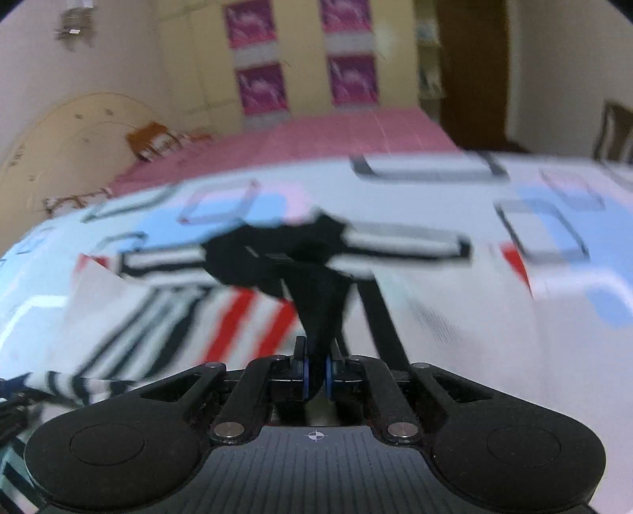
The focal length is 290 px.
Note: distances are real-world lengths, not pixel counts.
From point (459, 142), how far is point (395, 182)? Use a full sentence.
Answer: The distance from point (459, 142) to point (395, 182) is 110.8 in.
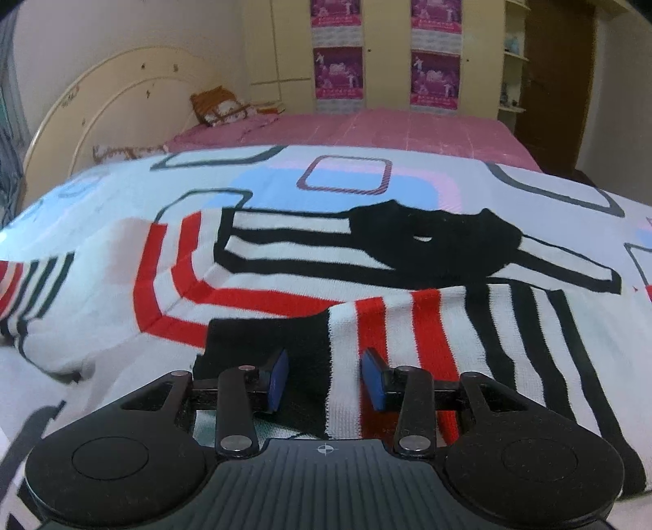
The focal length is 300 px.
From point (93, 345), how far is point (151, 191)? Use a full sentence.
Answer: The distance from point (93, 345) to point (151, 191) is 11.4 in.
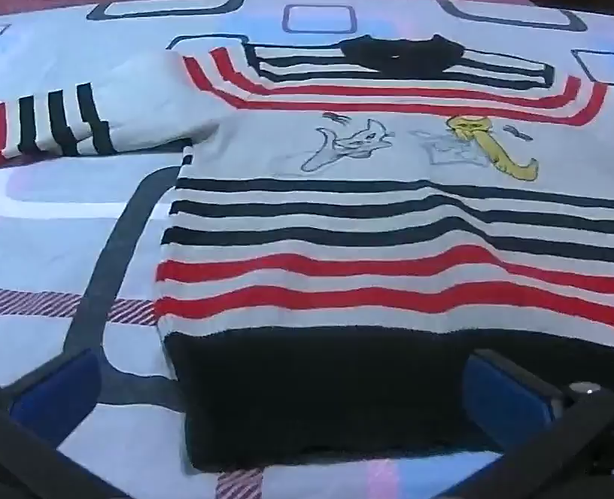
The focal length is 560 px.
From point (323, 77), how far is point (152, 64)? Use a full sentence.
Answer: The distance from point (323, 77) to point (152, 64) is 7.8 in.
